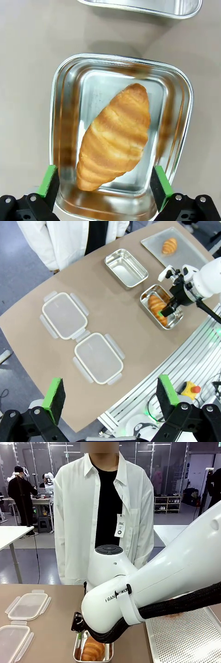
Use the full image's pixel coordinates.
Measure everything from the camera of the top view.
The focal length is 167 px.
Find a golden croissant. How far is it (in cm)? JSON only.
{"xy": [113, 137], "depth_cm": 16.4}
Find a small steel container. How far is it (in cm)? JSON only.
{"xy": [65, 83], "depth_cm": 15.9}
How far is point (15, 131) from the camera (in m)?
0.23
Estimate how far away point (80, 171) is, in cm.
18.9
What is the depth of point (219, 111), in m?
0.18
